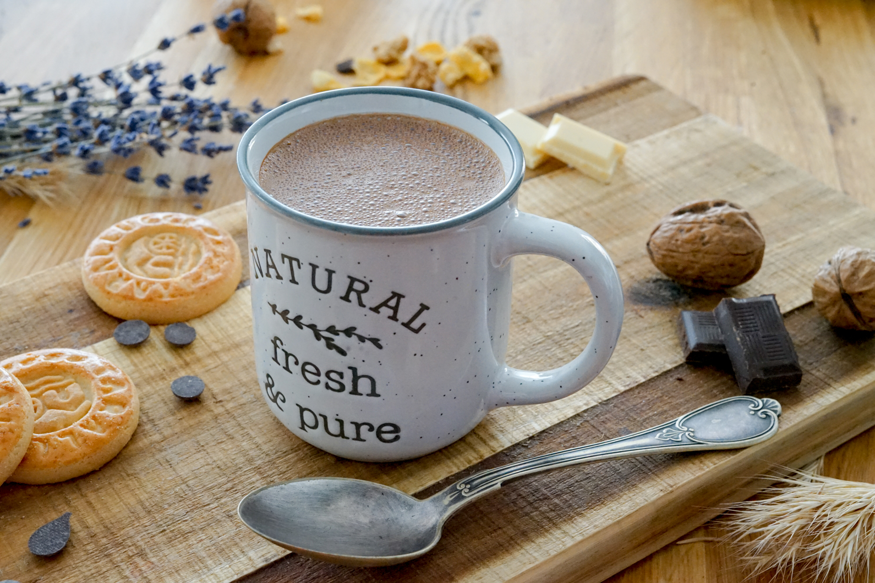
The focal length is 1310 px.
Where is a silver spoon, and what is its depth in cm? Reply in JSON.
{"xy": [421, 522], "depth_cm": 38.0}
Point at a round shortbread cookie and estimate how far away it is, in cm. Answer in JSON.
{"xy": [161, 268], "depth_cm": 45.2}
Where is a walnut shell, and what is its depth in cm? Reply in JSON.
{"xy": [707, 245], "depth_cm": 45.5}
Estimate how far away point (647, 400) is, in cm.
42.4
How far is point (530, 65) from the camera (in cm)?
65.5
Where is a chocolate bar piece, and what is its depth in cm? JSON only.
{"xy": [758, 342], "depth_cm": 42.6}
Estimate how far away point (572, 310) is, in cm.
45.8
